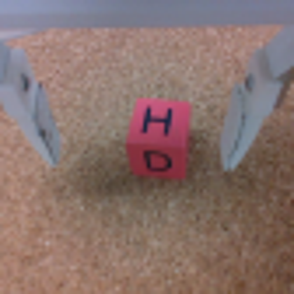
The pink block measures 3.4 cm across.
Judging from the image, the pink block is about 4.7 cm long.
